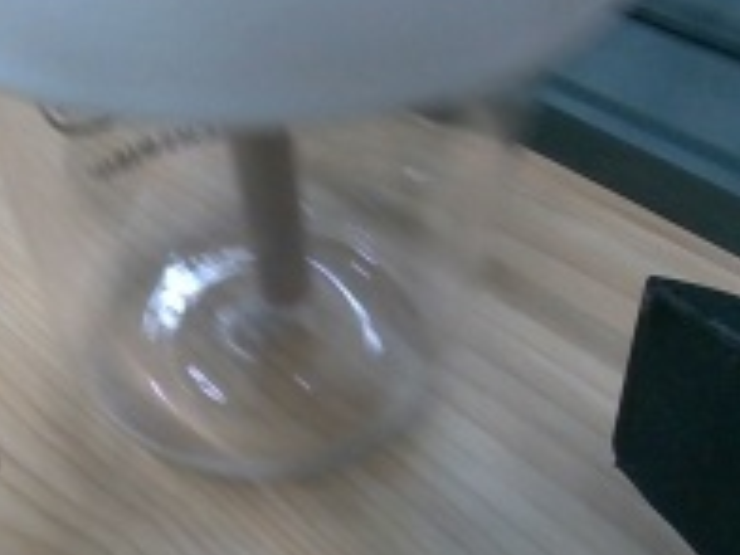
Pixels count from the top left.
Report the depth value at the spot at (605,322).
A: 0.167 meters B: 0.238 meters

A

So how far away from us is the spot at (500,307) in this picture?
A: 0.167 meters B: 0.258 meters

A

I'm checking: the spot at (485,126) further than 0.4 meters from the camera?
A: No B: Yes

A

